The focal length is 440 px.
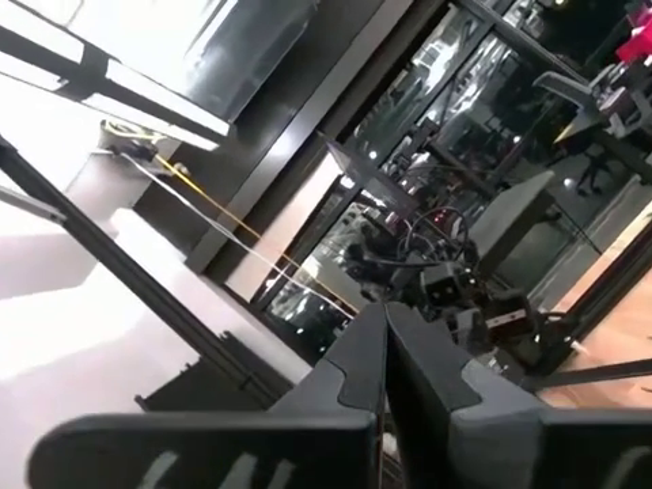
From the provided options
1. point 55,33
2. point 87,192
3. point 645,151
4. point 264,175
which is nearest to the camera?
point 55,33

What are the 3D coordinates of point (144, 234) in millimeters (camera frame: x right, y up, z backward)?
(-1801, 101, -4457)

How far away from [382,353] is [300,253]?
13.638 feet

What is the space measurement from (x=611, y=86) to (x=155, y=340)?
3682 mm

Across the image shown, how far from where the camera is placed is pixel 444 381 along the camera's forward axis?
66mm

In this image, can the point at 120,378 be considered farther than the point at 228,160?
No

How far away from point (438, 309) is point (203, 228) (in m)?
3.940

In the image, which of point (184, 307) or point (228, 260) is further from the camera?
point (228, 260)

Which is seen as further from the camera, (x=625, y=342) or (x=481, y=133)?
(x=481, y=133)

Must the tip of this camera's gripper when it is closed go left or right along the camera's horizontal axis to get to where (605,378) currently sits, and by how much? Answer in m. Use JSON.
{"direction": "right", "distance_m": 0.351}

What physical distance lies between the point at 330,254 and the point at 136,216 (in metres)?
2.046

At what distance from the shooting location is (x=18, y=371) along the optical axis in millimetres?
3175

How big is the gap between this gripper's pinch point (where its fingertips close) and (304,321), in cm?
422.2

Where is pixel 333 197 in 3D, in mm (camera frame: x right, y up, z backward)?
(72, 430, -4069)

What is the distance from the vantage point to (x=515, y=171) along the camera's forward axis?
150.73 inches

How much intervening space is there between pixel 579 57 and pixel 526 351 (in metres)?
3.641

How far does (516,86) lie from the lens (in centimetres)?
372.8

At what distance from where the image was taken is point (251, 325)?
13.970ft

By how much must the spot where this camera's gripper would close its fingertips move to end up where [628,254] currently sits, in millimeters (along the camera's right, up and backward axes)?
(498, 2, -614)

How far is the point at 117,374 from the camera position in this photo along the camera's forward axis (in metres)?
3.434

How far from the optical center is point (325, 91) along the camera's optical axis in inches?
151.29

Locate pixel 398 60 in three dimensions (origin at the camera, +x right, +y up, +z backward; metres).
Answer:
(0.655, 1.657, -3.945)

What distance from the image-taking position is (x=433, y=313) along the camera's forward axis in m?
0.586

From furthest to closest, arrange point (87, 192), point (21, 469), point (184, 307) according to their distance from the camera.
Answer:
1. point (87, 192)
2. point (21, 469)
3. point (184, 307)

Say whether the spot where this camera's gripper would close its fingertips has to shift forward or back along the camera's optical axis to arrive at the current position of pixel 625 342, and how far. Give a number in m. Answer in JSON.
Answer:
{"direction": "forward", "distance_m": 0.476}

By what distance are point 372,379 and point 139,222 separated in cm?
486.3

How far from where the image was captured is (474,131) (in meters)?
3.878
